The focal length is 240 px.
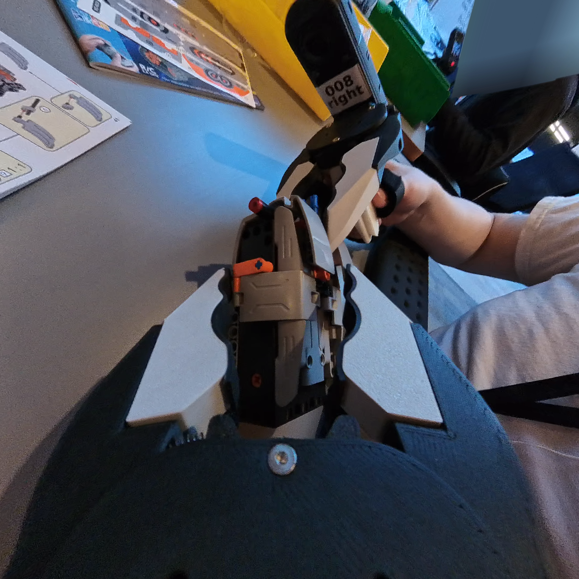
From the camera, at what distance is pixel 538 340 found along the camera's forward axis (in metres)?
0.230

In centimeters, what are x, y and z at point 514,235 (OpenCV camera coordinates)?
(30.8, -7.4, 33.2)

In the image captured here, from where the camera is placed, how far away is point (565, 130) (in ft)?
15.718

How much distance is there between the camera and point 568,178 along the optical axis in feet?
2.872

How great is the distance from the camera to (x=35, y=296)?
4.77 inches

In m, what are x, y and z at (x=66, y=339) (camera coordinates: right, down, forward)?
(-0.111, 0.025, 0.121)

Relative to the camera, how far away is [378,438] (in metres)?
0.066

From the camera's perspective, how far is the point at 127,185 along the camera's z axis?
172mm

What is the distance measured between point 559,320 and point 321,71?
310 mm

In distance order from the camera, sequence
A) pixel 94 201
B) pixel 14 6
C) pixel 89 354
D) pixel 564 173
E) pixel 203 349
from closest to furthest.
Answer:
pixel 203 349 < pixel 89 354 < pixel 94 201 < pixel 14 6 < pixel 564 173

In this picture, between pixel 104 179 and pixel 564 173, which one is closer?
pixel 104 179

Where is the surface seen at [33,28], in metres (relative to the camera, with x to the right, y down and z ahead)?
(-0.191, -0.195, 0.182)

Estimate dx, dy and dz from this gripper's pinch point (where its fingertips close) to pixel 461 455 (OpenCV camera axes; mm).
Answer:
(39, 51, -99)

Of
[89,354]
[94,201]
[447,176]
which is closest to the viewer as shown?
[89,354]

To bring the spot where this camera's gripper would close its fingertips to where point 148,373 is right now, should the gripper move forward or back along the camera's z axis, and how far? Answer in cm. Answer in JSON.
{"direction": "back", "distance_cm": 8.0}

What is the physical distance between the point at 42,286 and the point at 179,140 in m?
0.163

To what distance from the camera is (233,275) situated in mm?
127

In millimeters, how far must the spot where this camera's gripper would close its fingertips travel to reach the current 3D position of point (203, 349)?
84

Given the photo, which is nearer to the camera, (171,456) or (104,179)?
(171,456)

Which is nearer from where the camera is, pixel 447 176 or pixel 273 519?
pixel 273 519

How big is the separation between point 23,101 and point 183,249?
0.131 m

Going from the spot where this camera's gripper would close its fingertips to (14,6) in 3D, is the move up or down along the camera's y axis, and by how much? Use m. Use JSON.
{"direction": "up", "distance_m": 0.195}

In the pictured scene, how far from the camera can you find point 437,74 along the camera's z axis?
2.024ft

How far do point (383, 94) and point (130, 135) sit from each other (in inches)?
8.75

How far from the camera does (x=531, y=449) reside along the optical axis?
191 mm

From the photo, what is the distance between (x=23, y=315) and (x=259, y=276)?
0.114 metres

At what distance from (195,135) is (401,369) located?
0.856 ft
